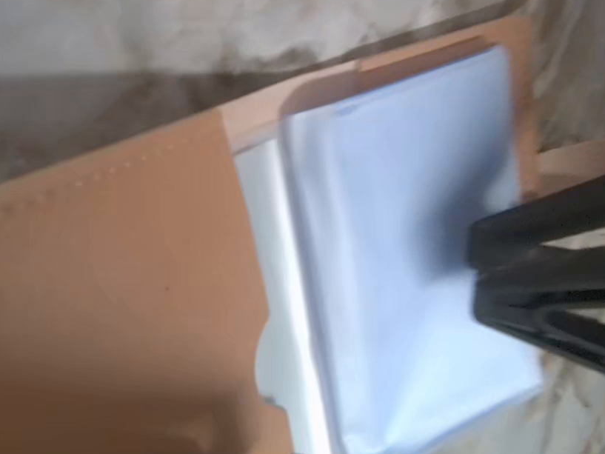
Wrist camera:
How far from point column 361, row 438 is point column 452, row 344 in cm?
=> 3.5
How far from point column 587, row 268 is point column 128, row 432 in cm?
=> 9.7
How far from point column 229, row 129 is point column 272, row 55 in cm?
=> 1.9
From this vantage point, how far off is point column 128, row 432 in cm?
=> 8.4
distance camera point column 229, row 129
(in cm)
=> 10.7
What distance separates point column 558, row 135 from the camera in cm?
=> 17.2
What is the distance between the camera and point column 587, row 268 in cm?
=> 11.3
